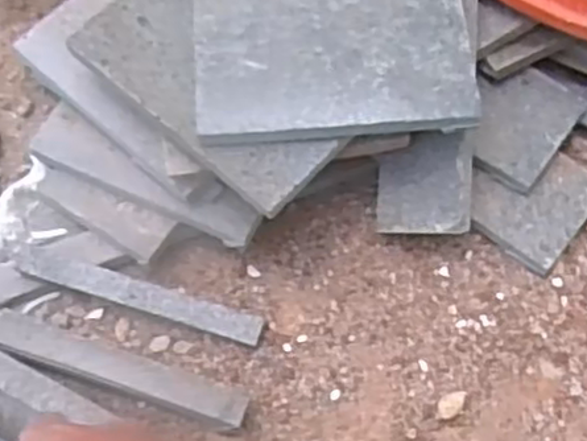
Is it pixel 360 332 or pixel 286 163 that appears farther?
pixel 360 332

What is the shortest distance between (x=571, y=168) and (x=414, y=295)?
4.88 inches

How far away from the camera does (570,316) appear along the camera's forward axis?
0.500m

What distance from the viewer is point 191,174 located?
1.606ft

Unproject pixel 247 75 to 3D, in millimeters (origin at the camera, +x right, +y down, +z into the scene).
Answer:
(-24, -77, 459)

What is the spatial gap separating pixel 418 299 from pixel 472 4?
17.4 centimetres

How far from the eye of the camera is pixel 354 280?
1.717ft

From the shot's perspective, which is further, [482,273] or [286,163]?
[482,273]

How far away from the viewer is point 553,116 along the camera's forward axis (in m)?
0.516

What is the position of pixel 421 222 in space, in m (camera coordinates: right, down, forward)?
(0.075, 0.001, 0.495)

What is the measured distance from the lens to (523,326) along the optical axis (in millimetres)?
499

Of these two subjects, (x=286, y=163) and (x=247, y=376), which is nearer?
(x=286, y=163)

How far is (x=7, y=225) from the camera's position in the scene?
528mm

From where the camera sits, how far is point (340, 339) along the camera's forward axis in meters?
0.507

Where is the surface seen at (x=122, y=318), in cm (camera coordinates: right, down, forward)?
(-10.4, 6.0, 52.4)

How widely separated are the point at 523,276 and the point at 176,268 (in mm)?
212

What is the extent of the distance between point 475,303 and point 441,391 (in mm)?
57

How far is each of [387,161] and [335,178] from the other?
45 mm

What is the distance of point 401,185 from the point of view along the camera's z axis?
19.89 inches

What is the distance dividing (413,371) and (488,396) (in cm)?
4.5

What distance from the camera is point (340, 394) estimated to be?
495 millimetres
